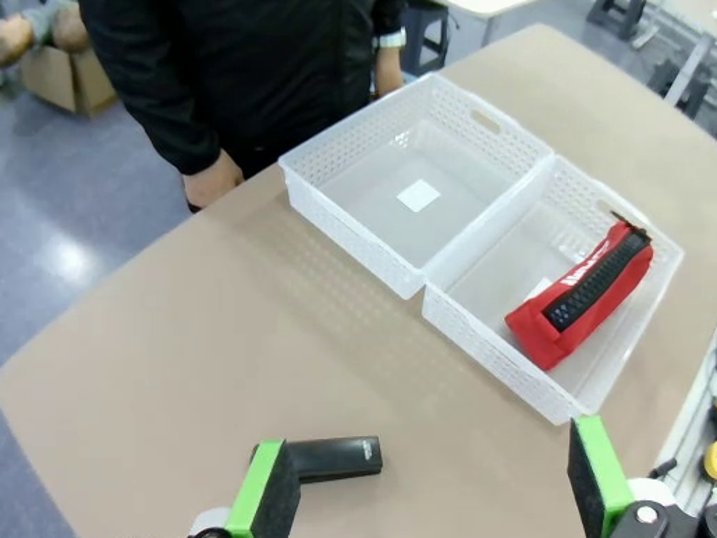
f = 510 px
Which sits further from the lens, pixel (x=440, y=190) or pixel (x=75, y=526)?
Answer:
Pixel (x=440, y=190)
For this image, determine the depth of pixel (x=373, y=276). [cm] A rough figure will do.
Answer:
57 centimeters
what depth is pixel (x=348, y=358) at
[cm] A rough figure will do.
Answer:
51 centimeters
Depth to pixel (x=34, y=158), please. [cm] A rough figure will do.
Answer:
190 centimeters
